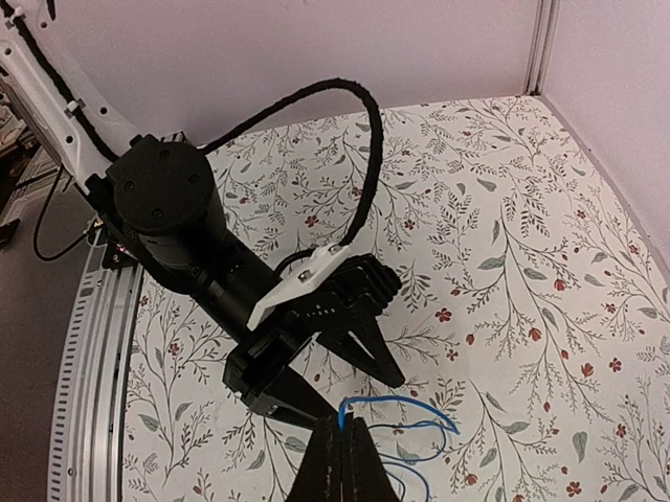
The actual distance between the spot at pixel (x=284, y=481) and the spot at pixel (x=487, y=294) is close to 28.9 centimeters.
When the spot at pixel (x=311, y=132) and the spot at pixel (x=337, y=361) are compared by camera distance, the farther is the spot at pixel (x=311, y=132).
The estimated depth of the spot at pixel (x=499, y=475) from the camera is 26.2 centimeters.
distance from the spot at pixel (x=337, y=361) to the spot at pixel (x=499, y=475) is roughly 20.1 centimeters
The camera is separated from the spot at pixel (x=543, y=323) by 33.9 centimeters.
